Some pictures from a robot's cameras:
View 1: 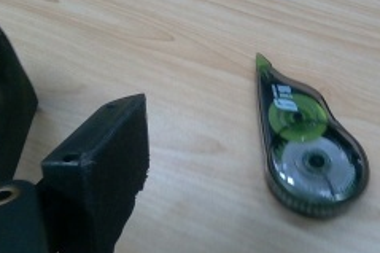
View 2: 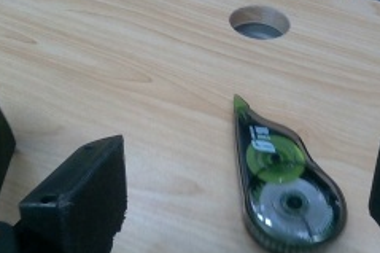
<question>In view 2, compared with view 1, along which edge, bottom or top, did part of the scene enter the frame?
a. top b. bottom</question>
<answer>a. top</answer>
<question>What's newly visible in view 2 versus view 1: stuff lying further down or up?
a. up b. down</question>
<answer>a. up</answer>
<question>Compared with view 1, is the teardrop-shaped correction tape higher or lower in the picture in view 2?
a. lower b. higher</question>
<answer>a. lower</answer>
